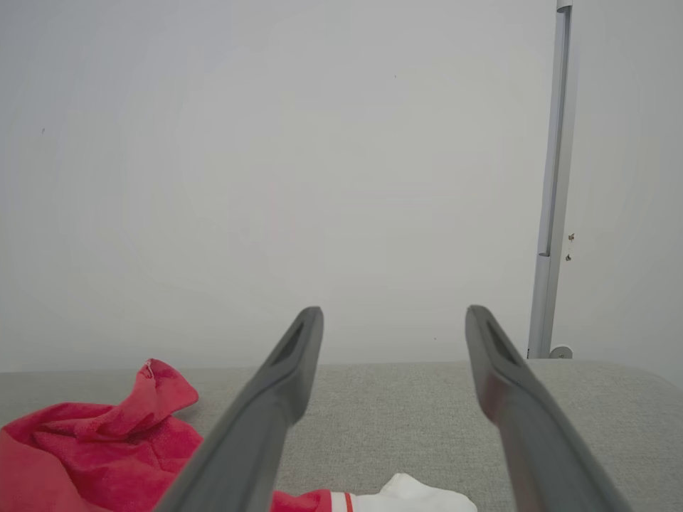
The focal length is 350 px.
[INFO] the spot at pixel 299,194 distance from lens (m): 0.569
[INFO] distance between the spot at pixel 468,285 and the spot at pixel 489,86 (m): 0.313
[INFO] Euclidean the spot at pixel 368,318–the spot at pixel 331,212 (m): 0.194
[INFO] the spot at pixel 468,285 vs the spot at pixel 388,422 depth delta (m): 0.231
[INFO] d(the spot at pixel 304,222, the spot at pixel 299,194) (m): 0.046
[INFO] the spot at pixel 368,318 range from camera (m): 0.613
[INFO] lens-to-spot at pixel 489,86 distance (m): 0.495
